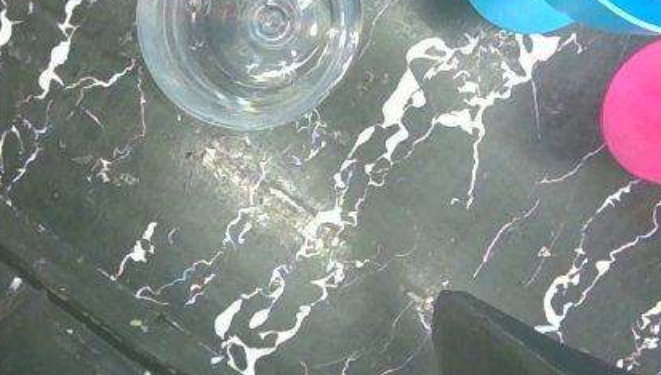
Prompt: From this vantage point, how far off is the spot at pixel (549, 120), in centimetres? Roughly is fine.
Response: 37

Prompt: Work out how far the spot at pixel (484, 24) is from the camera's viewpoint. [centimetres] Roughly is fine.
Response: 36

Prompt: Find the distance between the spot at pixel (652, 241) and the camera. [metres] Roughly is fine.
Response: 0.39

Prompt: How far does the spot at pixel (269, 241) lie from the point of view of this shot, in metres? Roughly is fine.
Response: 0.39

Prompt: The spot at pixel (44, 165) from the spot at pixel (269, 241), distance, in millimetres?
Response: 134

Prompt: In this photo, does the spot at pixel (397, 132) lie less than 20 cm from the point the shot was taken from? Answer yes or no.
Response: No

